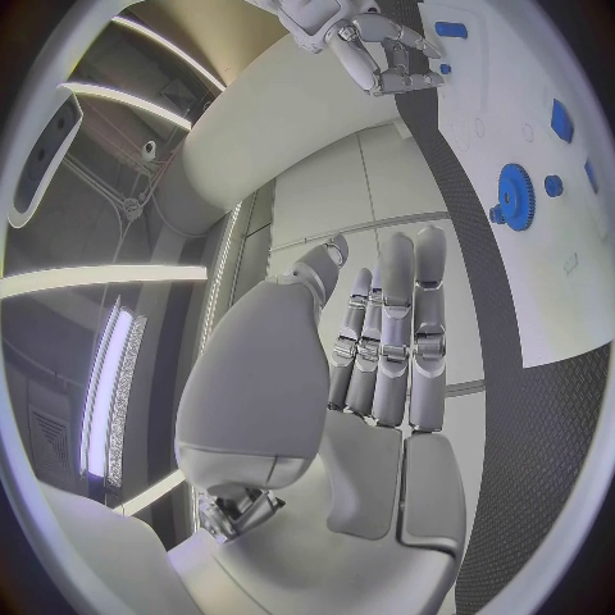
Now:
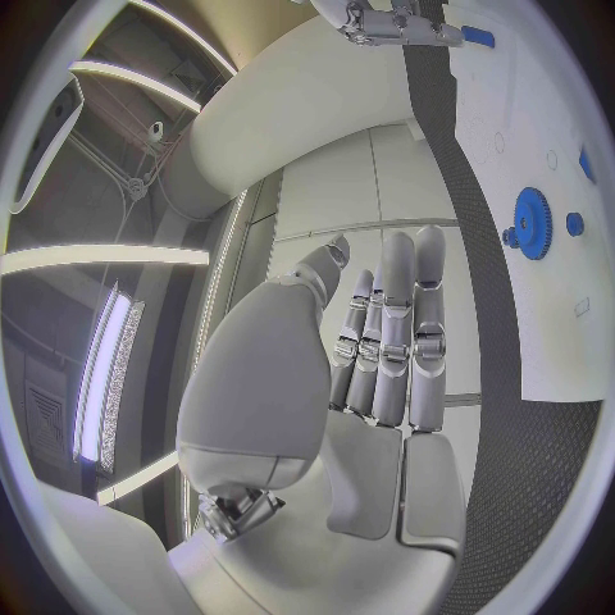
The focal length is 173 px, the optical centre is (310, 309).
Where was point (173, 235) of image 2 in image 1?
[170, 252]
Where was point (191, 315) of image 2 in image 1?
[192, 331]
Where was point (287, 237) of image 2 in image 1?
[283, 245]
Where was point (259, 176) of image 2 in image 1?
[252, 188]
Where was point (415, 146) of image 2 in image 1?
[403, 145]
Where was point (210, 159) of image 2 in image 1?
[204, 175]
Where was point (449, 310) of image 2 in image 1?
[446, 301]
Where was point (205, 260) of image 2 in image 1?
[203, 275]
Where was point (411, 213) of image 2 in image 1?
[404, 210]
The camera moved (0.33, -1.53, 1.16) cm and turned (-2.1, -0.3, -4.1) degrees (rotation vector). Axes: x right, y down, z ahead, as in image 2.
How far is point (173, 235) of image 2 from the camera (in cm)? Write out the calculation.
Same point in image 1: (170, 252)
Lens distortion: too large to triangulate
Estimated depth ≈ 138.8 cm
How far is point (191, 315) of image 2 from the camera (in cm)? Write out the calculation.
Same point in image 1: (192, 331)
Lens distortion: too large to triangulate
Estimated depth ≈ 145.1 cm
